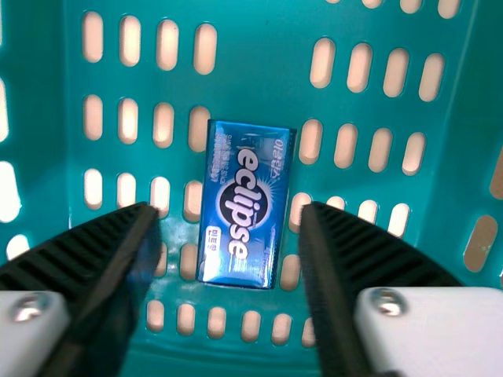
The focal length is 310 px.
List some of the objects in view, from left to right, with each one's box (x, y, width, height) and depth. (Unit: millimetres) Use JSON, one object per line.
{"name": "green plastic basket", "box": [0, 0, 503, 377], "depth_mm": 150}
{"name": "blue eclipse mint tin", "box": [196, 120, 100, 168], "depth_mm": 140}

